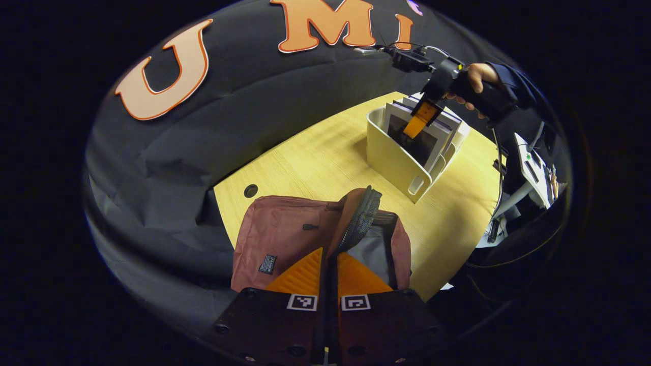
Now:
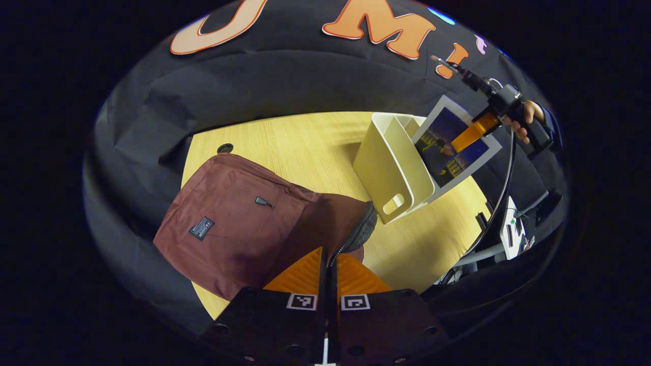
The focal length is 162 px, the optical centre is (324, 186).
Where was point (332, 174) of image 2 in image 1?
[353, 176]
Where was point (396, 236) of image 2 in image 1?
[430, 211]
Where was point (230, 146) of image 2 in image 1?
[253, 186]
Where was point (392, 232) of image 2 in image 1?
[424, 208]
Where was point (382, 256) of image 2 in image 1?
[425, 233]
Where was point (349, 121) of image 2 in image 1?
[344, 122]
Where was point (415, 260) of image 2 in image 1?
[454, 226]
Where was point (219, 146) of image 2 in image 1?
[243, 189]
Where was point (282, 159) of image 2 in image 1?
[305, 180]
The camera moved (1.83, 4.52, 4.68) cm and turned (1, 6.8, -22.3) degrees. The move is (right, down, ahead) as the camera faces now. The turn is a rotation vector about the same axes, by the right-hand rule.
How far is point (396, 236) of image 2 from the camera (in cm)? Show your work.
Same point in image 1: (430, 211)
Lens distortion: too large to triangulate
Estimated depth ≈ 39.5 cm
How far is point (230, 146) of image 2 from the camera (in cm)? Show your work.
Same point in image 1: (253, 186)
Lens distortion: too large to triangulate
Estimated depth ≈ 46.0 cm
